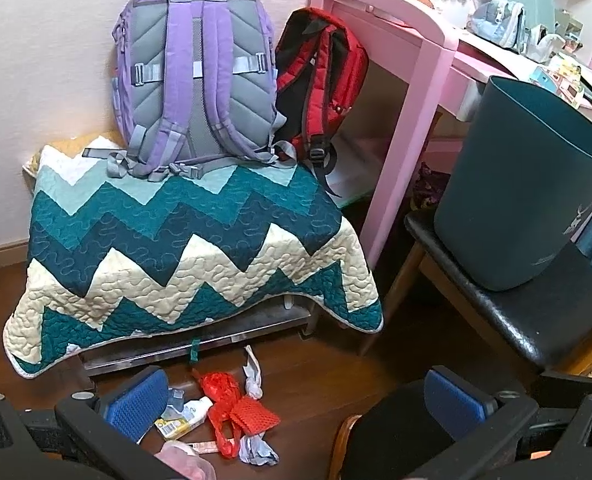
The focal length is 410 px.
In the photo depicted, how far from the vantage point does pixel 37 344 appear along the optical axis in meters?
0.59

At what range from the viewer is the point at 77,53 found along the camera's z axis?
30.77 inches

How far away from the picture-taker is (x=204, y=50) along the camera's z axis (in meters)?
0.77

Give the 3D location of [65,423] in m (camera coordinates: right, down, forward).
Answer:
(-0.054, 0.041, 0.077)

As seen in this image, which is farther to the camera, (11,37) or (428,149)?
(428,149)

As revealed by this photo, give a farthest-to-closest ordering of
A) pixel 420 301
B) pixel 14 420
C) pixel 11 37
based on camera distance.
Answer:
pixel 420 301
pixel 11 37
pixel 14 420

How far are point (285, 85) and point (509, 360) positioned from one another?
753 mm

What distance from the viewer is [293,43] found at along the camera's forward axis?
0.91m

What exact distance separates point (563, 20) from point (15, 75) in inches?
69.63

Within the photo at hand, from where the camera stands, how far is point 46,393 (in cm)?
78.7

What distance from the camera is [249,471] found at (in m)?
0.75

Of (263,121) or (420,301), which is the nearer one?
(263,121)

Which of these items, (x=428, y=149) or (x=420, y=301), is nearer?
(x=420, y=301)

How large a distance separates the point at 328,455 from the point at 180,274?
1.667 feet

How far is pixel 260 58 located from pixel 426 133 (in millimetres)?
401

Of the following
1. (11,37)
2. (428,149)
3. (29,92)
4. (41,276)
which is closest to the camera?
(41,276)

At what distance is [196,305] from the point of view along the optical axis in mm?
733

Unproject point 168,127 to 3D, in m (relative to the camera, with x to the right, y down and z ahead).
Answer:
(-0.260, -0.234, 0.788)

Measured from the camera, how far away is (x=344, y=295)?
2.827 ft

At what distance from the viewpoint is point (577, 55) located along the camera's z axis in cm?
122.5

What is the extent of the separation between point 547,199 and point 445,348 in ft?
2.29

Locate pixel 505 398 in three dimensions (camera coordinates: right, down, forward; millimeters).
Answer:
(55, 41, 91)

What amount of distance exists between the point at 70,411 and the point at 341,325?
1031 millimetres
